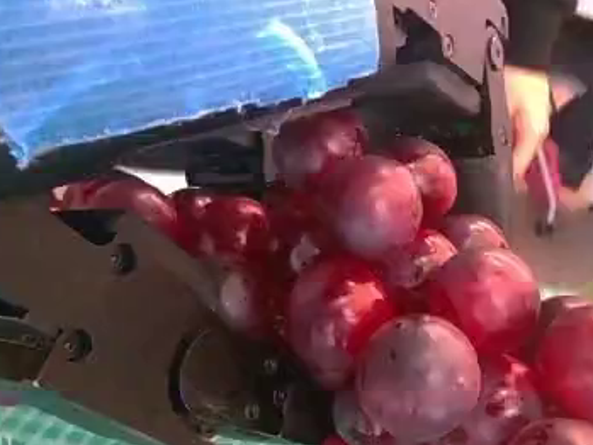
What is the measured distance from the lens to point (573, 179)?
241.4 centimetres

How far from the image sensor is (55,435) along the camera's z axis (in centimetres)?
28.3

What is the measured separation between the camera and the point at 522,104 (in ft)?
2.08

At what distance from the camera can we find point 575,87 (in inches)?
86.13

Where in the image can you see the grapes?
(435, 349)

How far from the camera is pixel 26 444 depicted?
0.919 feet
